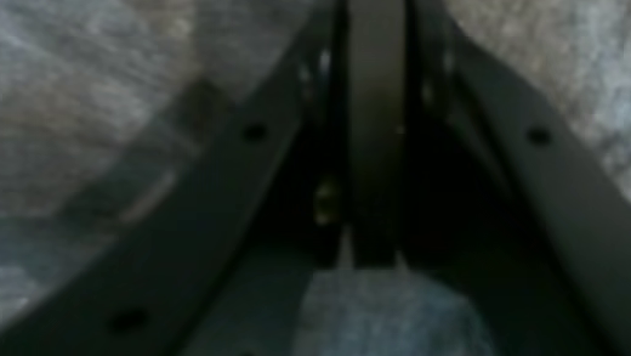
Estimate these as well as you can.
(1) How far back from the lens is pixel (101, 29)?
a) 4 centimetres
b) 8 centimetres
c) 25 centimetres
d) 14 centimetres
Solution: d
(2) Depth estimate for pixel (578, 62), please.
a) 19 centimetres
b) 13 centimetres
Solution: b
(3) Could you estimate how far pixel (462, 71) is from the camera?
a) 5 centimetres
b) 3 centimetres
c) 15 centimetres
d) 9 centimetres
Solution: d
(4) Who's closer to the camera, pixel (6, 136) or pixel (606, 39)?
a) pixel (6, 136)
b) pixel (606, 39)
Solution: b
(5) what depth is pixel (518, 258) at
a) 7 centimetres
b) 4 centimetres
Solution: a
